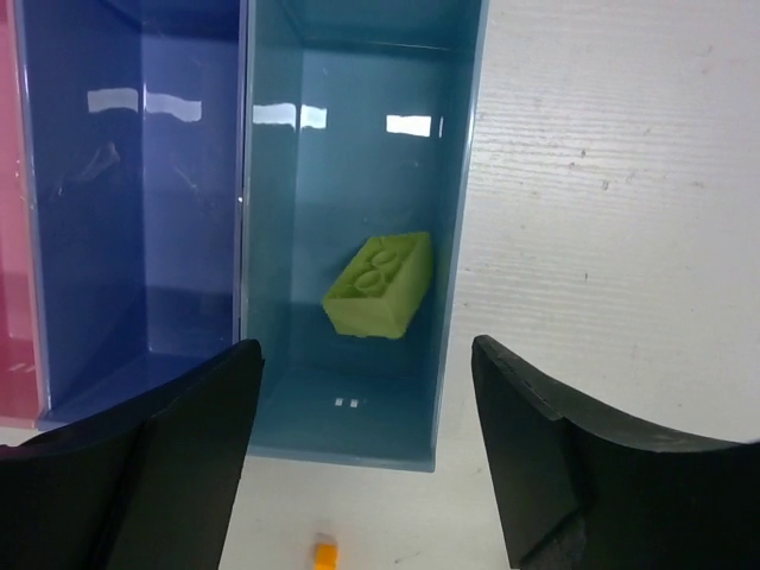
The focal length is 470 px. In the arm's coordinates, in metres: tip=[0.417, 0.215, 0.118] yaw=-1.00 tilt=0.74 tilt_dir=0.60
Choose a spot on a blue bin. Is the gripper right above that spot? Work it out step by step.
Blue bin: pixel (360, 97)
Where the gripper would land: (372, 326)
Offset right in the image: about -0.006 m
Offset up in the image: about 0.098 m
Image right, in the arm's axes = (cos(yaw), sin(yaw)) = (cos(-1.00), sin(-1.00)) = (0.540, -0.841)
Image up, in the arm's axes = (-sin(yaw), cos(yaw)) = (0.841, 0.540)
Move = offset right * image right + offset up * image up = -0.006 * (0.540, -0.841) + 0.098 * (0.841, 0.540) = (0.079, 0.058) m
Target = tip + move = (0.417, 0.215) + (0.079, 0.058) = (0.496, 0.273) m
Distance to move = sqrt(0.079^2 + 0.058^2) = 0.098 m
Lined up (within 0.02 m)? 0.098 >= 0.02, so no
